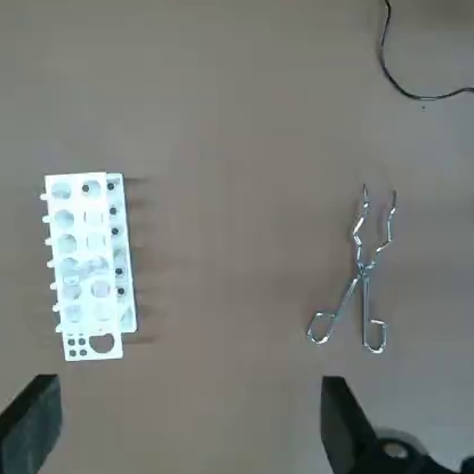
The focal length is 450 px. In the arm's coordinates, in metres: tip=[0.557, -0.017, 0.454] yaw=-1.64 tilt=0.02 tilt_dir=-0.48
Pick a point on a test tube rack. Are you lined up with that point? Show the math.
Test tube rack: pixel (86, 265)
Spot straight below the gripper: (214, 239)
Error right in the image: about -0.148 m
Error up in the image: about -0.020 m
Image right, in the arm's axes = (cos(yaw), sin(yaw)) = (cos(-1.64), sin(-1.64)) = (-0.069, -0.998)
Image up, in the arm's axes = (-sin(yaw), cos(yaw)) = (0.998, -0.069)
Move = error right * image right + error up * image up = -0.148 * (-0.069, -0.998) + (-0.020) * (0.998, -0.069) = (-0.010, 0.149) m
Goal = tip + move = (0.557, -0.017) + (-0.010, 0.149) = (0.547, 0.132) m
Length of the move = sqrt((-0.010)^2 + 0.149^2) = 0.149 m
Lined up (within 0.02 m)? 0.149 >= 0.02, so no
